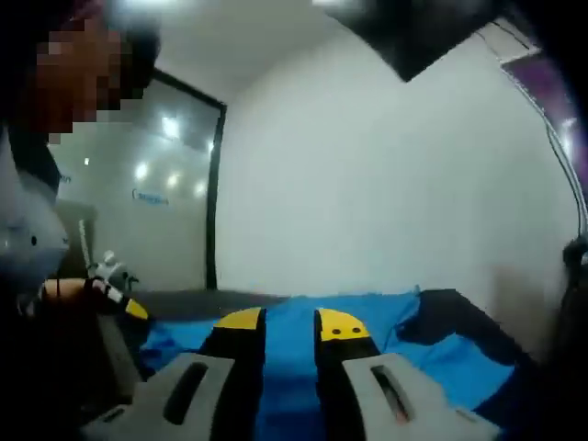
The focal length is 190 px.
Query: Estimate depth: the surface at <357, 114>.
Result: roughly 81.4cm
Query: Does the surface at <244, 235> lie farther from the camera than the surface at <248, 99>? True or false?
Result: false
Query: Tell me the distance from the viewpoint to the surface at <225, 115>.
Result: roughly 143.2cm
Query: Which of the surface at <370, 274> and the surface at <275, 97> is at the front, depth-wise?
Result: the surface at <370, 274>
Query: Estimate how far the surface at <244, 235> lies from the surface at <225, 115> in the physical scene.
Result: roughly 111.3cm
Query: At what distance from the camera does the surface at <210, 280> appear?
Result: roughly 117.3cm
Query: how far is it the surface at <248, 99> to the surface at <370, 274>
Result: roughly 145.4cm
